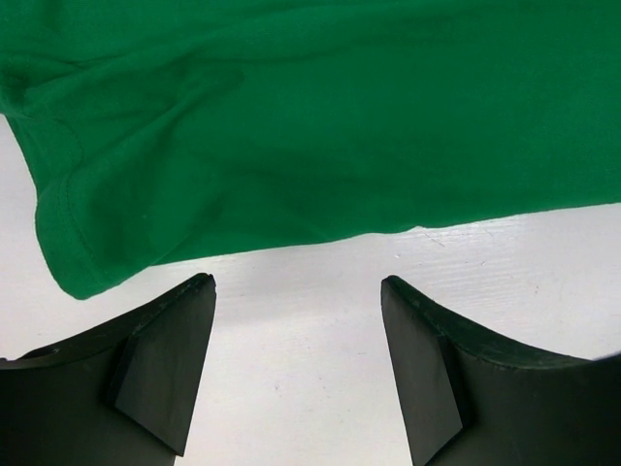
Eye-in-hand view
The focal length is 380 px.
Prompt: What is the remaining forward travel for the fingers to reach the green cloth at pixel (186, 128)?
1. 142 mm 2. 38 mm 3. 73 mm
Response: 3

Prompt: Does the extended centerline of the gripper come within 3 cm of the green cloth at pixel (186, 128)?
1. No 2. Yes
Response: 1

